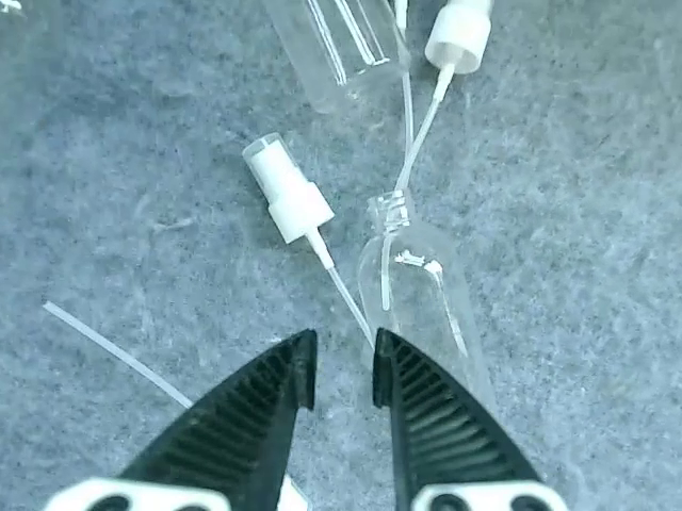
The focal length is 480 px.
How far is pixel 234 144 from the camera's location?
0.662ft

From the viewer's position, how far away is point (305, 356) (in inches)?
4.66

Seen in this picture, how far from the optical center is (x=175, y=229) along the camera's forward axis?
20.3 centimetres

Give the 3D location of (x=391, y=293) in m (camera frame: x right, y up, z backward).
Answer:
(0.017, -0.016, -0.209)

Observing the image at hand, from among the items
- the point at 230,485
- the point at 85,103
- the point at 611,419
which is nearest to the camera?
the point at 230,485

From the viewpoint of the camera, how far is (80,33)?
19.5cm

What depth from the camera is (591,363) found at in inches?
8.52

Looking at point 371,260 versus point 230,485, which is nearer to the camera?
point 230,485

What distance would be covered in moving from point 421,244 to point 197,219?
0.10m

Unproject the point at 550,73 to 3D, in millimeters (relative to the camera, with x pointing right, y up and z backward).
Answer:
(84, 78, -206)

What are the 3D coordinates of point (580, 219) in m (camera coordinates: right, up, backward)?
(0.100, 0.016, -0.211)

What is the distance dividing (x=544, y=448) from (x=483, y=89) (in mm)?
162

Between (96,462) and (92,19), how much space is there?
0.19 m

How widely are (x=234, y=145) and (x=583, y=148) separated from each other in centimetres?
14.9

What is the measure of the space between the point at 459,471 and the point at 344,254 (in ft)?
0.43

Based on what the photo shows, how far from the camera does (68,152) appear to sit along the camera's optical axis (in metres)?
0.20

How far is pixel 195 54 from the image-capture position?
0.651 feet

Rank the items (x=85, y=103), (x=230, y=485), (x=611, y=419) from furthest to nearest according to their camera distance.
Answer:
1. (x=611, y=419)
2. (x=85, y=103)
3. (x=230, y=485)

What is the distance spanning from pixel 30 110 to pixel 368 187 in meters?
0.14

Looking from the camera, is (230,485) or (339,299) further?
(339,299)

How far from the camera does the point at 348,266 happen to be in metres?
0.21

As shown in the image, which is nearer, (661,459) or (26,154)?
(26,154)

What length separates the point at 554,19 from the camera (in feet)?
0.67
